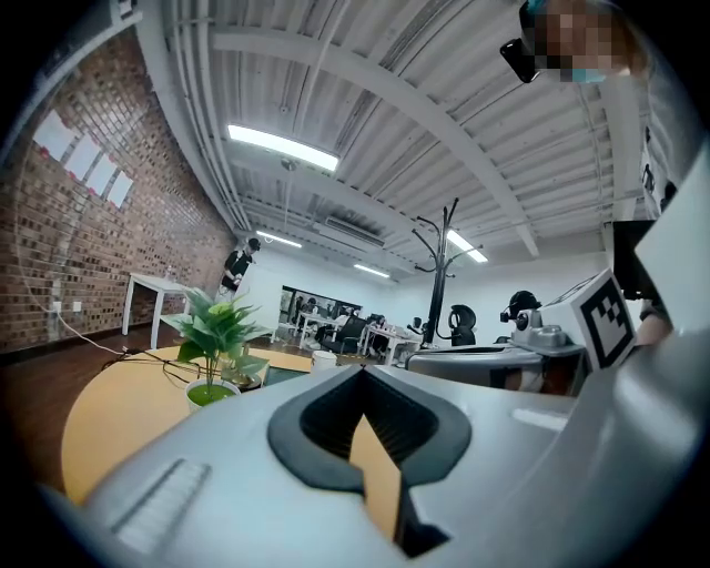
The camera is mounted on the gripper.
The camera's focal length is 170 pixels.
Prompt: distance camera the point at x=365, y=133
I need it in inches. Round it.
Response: 61 in

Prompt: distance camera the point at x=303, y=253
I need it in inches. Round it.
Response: 185 in

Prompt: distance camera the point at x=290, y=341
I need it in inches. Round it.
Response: 149 in

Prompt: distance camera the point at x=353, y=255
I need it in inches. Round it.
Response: 186 in

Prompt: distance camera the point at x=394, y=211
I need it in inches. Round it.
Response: 110 in

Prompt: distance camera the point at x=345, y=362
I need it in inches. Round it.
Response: 132 in

